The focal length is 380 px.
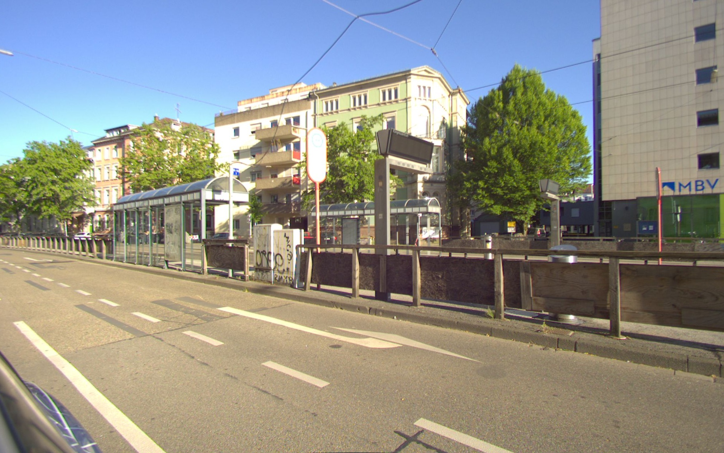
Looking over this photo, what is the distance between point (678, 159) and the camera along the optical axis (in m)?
30.4

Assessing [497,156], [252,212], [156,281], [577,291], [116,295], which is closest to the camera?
[577,291]

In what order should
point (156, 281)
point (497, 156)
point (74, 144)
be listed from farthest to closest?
point (74, 144)
point (497, 156)
point (156, 281)

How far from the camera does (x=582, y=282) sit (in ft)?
15.9

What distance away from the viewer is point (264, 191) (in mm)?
43178

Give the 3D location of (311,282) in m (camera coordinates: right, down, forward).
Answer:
(-1.00, 1.22, 8.33)

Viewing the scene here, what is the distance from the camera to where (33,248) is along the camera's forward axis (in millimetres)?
28649

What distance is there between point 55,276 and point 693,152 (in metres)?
41.4

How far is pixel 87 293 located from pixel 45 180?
55.5 metres

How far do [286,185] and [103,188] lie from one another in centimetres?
3771

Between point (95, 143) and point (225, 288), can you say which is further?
point (95, 143)

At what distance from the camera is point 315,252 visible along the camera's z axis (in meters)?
8.28

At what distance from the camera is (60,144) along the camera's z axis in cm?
5568

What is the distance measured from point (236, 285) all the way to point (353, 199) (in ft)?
77.6

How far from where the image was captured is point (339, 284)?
7.69 metres

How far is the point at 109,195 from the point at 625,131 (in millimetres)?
67279

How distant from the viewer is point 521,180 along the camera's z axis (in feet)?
94.1

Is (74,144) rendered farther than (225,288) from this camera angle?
Yes

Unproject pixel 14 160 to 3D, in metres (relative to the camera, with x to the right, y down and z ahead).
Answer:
(-47.24, -8.69, 51.98)

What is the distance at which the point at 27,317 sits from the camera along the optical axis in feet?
21.7

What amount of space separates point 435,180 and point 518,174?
26.1 feet

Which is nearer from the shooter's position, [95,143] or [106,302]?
[106,302]

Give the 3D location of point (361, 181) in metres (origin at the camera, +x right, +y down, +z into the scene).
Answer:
(0.42, -3.37, 29.83)
